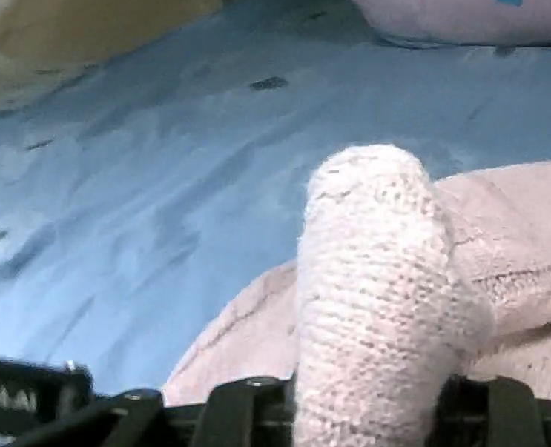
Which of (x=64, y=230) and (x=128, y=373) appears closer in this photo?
(x=128, y=373)

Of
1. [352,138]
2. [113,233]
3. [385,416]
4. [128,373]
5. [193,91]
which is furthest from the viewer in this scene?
[193,91]

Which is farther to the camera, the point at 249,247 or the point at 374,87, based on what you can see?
the point at 374,87

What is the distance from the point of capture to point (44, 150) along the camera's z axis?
71.9 centimetres

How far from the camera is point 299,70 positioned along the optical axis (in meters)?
0.821

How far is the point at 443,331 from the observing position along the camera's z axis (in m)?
0.094

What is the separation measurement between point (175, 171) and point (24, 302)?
20.6 centimetres

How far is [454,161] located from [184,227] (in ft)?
0.717

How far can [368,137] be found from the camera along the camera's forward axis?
0.507 m

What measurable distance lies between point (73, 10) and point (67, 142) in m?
0.439

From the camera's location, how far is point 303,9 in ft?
4.407

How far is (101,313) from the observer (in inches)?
13.64

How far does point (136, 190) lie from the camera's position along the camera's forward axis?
516mm

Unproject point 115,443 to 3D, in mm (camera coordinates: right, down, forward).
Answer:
(-25, 32, 76)

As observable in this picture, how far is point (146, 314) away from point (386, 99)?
394 mm

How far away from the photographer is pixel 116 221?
0.468 metres

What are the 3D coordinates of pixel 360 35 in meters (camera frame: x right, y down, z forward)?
(0.149, -0.350, 0.975)

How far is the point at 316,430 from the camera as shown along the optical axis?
91 millimetres

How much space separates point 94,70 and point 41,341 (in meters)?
0.857

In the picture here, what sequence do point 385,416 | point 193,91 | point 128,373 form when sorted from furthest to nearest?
point 193,91 → point 128,373 → point 385,416

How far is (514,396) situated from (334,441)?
3.2 cm

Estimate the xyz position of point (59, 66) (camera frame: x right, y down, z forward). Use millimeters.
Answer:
(-437, -306, 1010)

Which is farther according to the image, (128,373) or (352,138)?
(352,138)
